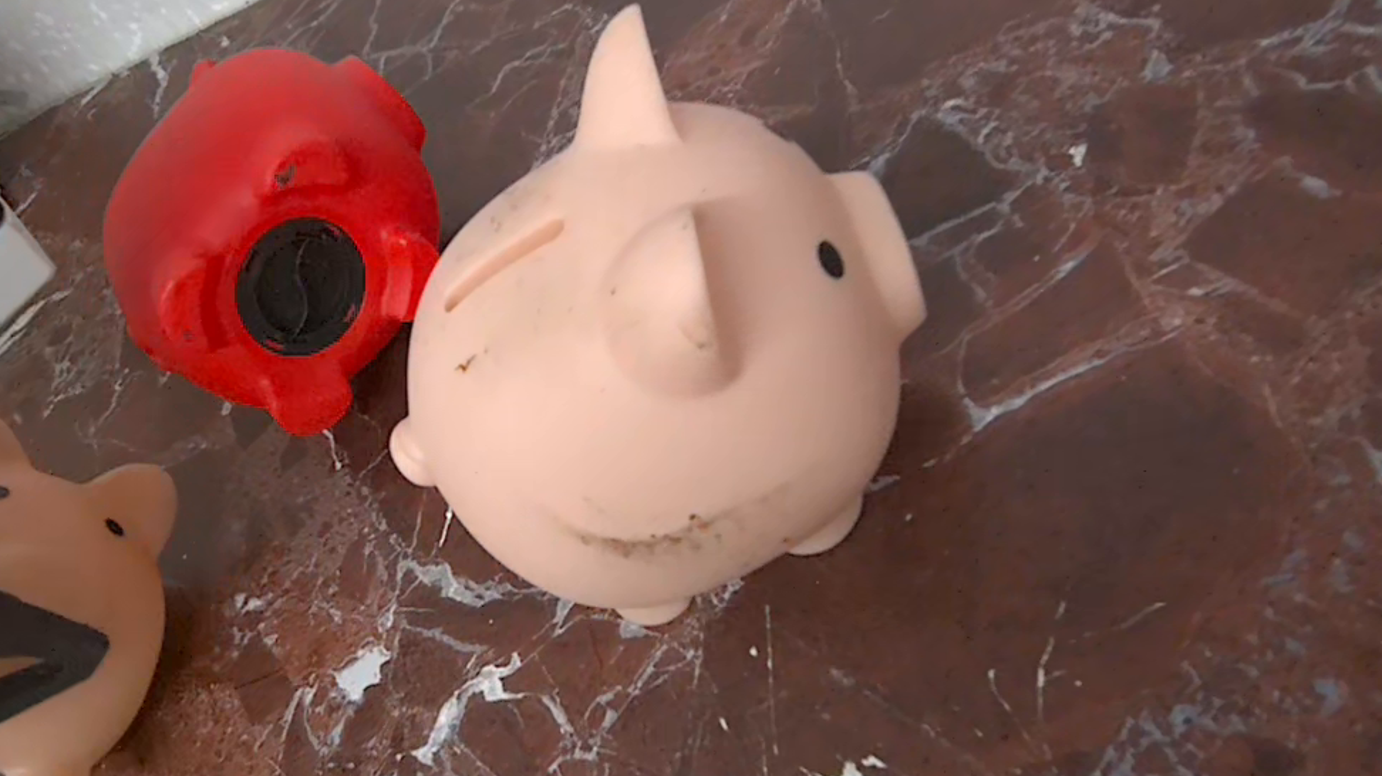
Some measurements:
[request] So which one is bigger in real life, the bigger peach piggy bank at (631, 356) or the black plug?
[reply] the bigger peach piggy bank
[request] Compared with the bigger peach piggy bank at (631, 356), is the red piggy bank at (249, 176) further right or left in the photo?
[reply] left
[request] To get the bigger peach piggy bank at (631, 356) over to the black plug, would it have to go right or left in the image?
[reply] left
[request] Benchmarked against the bigger peach piggy bank at (631, 356), is the black plug farther or closer from the viewer's standpoint?
[reply] farther
[request] Compared to the red piggy bank at (249, 176), which way vertically is the bigger peach piggy bank at (631, 356) in the image, down or up?
[reply] down
[request] With the camera as the reference point, is the red piggy bank at (249, 176) farther or closer than the bigger peach piggy bank at (631, 356)?
[reply] farther
